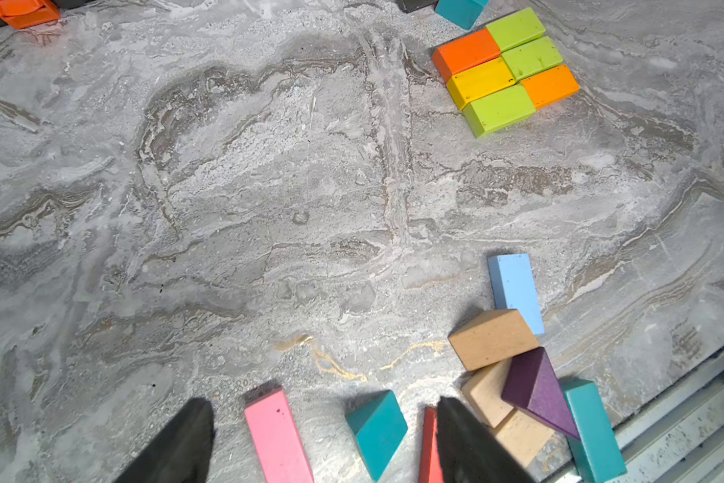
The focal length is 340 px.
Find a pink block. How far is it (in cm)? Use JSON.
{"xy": [279, 446], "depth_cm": 23.1}
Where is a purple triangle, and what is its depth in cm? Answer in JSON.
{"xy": [533, 392], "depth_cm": 23.0}
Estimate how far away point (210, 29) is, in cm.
31.6
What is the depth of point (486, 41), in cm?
33.0
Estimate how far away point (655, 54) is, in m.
0.373
